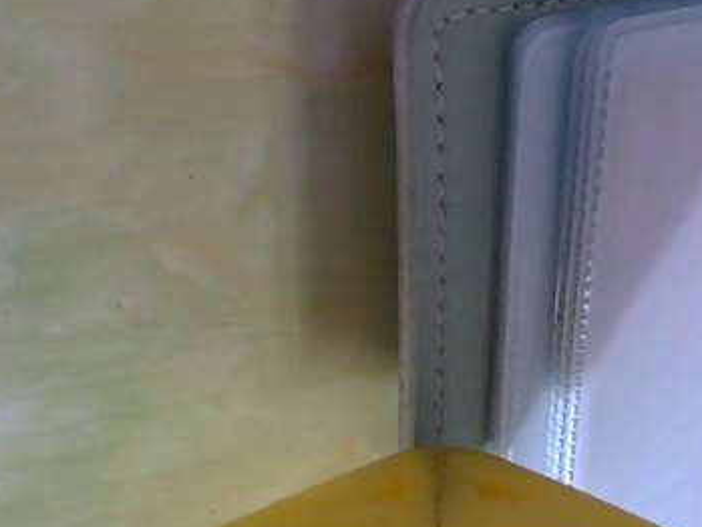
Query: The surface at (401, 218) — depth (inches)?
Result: ~3.2 in
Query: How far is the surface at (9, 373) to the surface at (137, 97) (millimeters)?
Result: ~28 mm
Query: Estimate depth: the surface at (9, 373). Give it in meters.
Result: ~0.076 m
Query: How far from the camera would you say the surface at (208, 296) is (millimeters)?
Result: ~81 mm
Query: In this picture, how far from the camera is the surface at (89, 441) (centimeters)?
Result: ~8.3 cm
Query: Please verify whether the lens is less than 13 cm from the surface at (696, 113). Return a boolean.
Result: true
